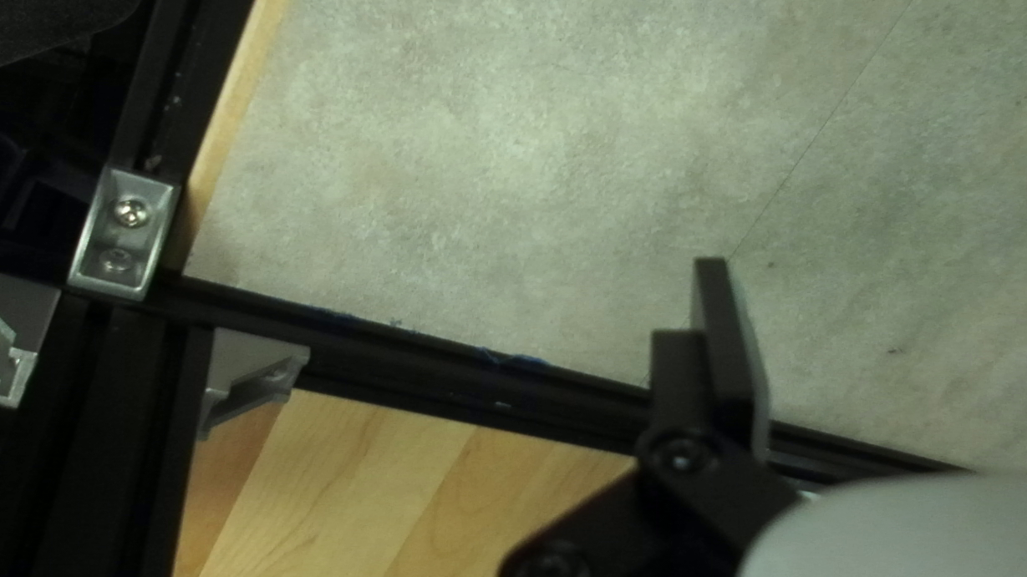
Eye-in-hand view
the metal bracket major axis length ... 34 mm
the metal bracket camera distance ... 248 mm
